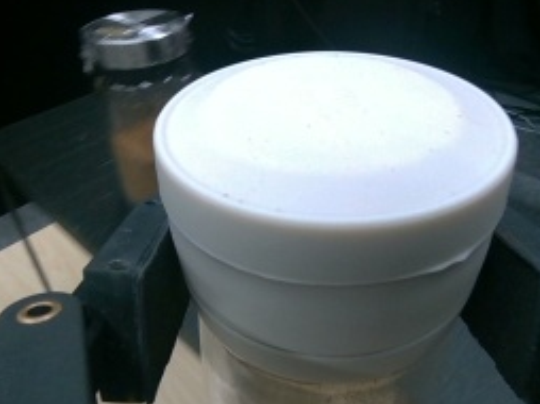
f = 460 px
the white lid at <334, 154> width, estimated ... 5 cm
